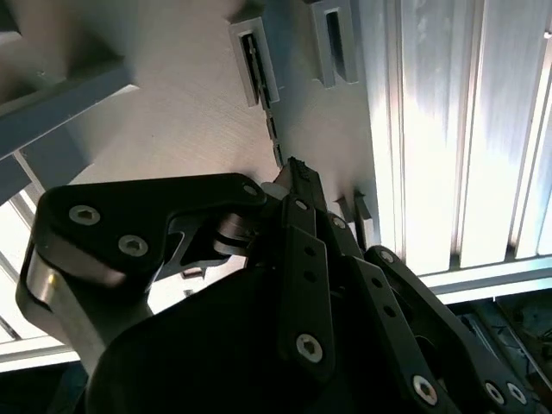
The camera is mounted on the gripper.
Prompt: Find the distance between pixel (327, 303) and the camera. Round it.
Response: 8 cm

Prompt: Find the distance between pixel (81, 129) and the camera. Round it.
Response: 18 cm

Prompt: Find the distance between pixel (203, 349) and the camera. Round it.
Response: 6 cm

Prompt: Find the distance between pixel (427, 316) and the camera. Round it.
Response: 10 cm

Prompt: Find the distance between pixel (75, 71) and the camera. Round it.
Response: 17 cm

Prompt: Find the distance between pixel (79, 260) and the camera. Round it.
Response: 7 cm

Prompt: what is distance of pixel (417, 136) to the camera
Round it.
Response: 20 cm

Prompt: Q: distance between pixel (203, 349) and pixel (417, 136)? Round it.
Response: 18 cm

